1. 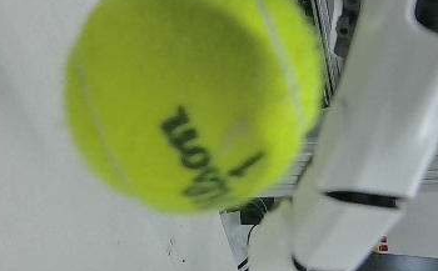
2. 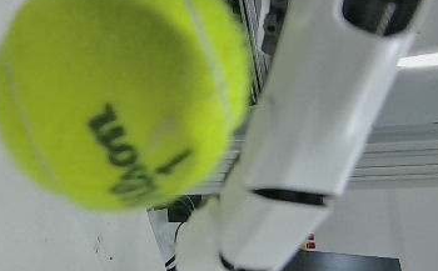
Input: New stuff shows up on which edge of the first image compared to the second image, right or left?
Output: left
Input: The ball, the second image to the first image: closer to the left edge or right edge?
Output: right edge
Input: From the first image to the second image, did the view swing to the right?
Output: yes
